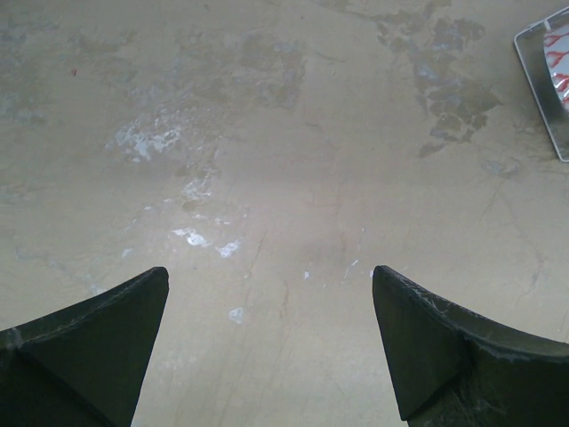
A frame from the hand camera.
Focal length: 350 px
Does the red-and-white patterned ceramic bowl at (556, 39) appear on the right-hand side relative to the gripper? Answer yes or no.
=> Yes
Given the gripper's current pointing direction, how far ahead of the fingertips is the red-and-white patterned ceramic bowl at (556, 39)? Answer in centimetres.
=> Roughly 25.1 centimetres
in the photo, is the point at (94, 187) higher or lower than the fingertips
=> Higher
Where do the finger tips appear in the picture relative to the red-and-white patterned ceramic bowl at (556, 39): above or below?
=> Below
